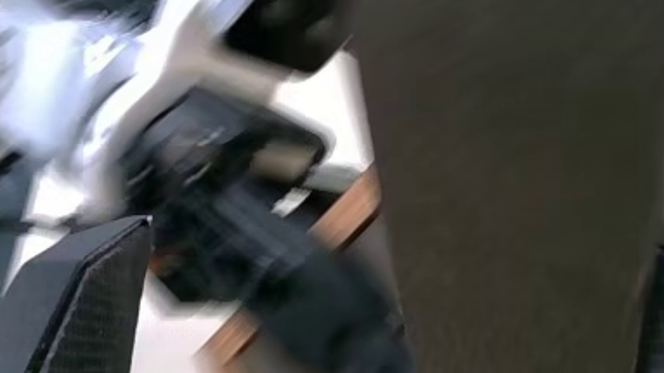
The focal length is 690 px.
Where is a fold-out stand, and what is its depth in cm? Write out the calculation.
Position in the image: (522, 139)
Edges: (373, 148), (662, 186)
Size in pixels = sqrt((662 - 373)^2 + (186 - 148)^2) = 291 px
Physical size ≈ 3.3 cm
Distance from the camera = focal length * physical size / size in pixels = 690 * 3.3 / 291 = 7.8 cm
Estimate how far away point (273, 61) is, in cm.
20.4
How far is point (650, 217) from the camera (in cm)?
7.9
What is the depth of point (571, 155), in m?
0.08
